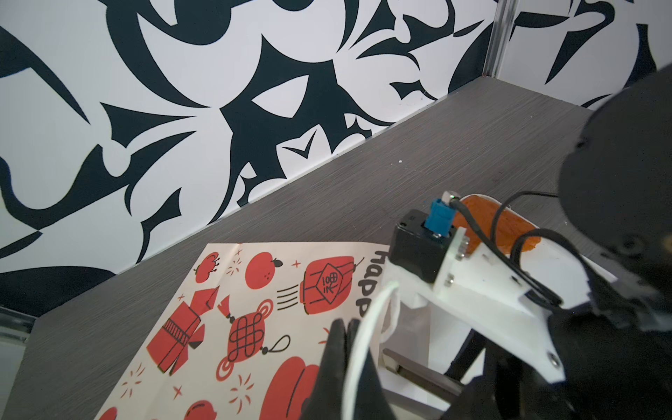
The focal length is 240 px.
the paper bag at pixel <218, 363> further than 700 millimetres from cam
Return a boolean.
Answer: False
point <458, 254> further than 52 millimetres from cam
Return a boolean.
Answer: True
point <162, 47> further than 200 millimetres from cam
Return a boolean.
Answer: True
